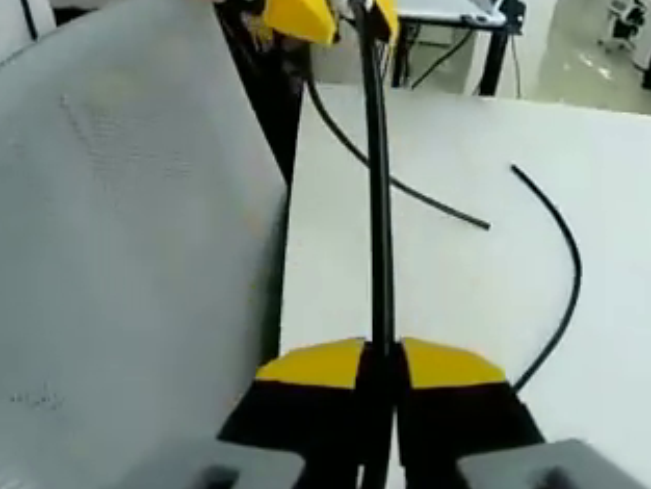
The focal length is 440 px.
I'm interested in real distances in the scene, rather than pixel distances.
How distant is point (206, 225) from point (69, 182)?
0.131m

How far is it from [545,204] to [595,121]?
329 millimetres

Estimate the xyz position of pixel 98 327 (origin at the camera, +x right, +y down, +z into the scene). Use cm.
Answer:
(-12.8, 5.2, 22.3)

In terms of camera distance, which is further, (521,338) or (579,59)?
(579,59)

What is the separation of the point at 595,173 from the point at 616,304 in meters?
0.248

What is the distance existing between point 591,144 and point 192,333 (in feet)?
2.029

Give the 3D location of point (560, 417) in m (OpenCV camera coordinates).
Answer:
(0.167, 0.141, 0.281)

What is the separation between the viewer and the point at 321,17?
0.169 metres

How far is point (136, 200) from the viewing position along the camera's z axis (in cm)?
26.8

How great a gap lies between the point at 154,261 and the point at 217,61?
198 millimetres

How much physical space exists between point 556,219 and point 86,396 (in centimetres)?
47.4

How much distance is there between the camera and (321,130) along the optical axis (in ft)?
1.848

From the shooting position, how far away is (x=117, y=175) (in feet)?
0.831

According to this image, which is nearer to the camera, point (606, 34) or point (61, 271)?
point (61, 271)

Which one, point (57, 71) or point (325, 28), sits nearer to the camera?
point (325, 28)

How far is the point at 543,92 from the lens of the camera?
2.522 meters

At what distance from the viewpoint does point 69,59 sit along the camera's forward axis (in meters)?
0.214

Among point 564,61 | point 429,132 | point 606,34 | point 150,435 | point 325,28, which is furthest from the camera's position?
point 606,34

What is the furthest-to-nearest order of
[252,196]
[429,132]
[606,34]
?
1. [606,34]
2. [429,132]
3. [252,196]

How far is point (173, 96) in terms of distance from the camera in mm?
310

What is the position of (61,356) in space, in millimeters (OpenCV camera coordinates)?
(-136, 65, 193)

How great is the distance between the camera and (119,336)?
23.6 centimetres

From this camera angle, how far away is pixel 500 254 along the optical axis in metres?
0.410
